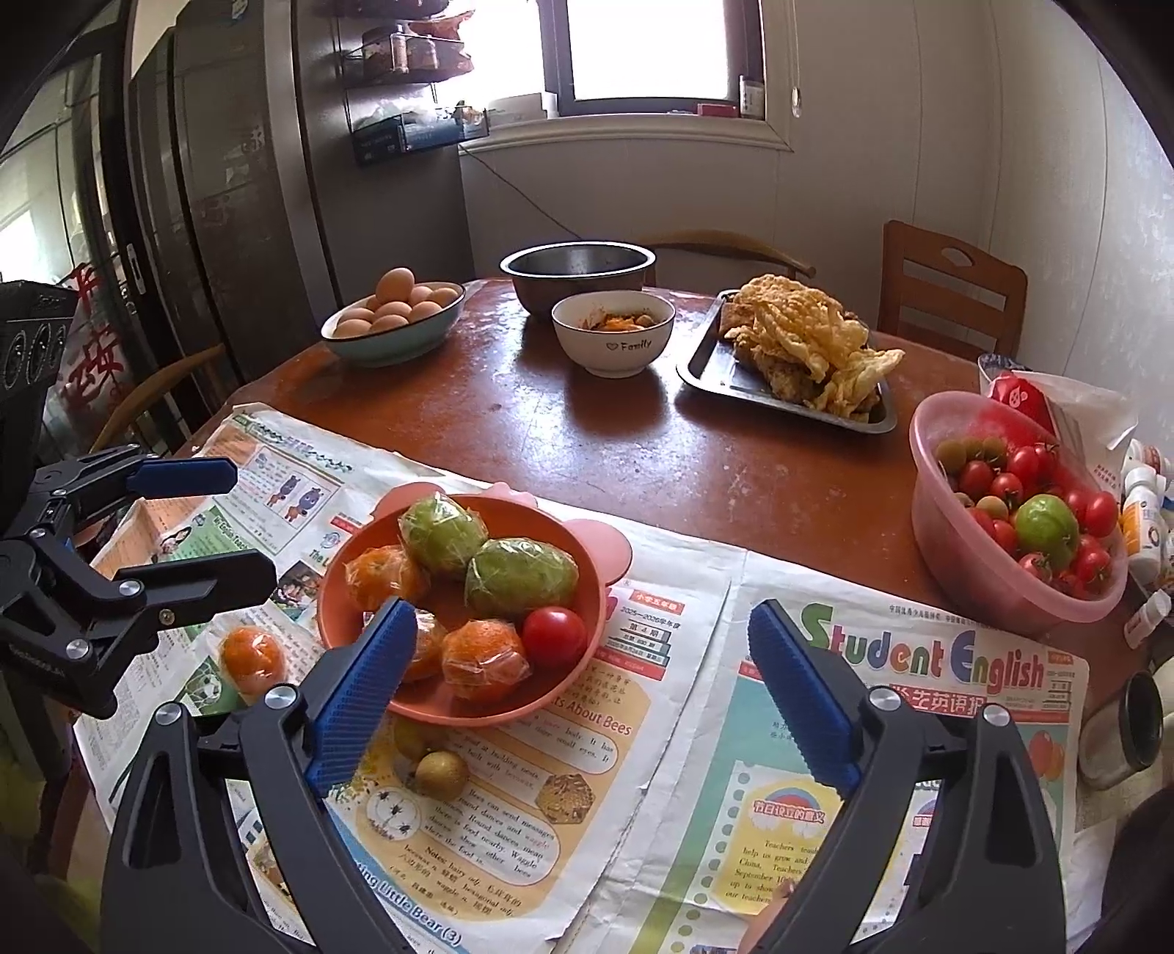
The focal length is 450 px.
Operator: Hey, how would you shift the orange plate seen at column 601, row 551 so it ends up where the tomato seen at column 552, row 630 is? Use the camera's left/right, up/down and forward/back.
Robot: 23 mm left, 28 mm down, 45 mm back.
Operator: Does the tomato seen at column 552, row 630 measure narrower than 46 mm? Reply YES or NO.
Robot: YES.
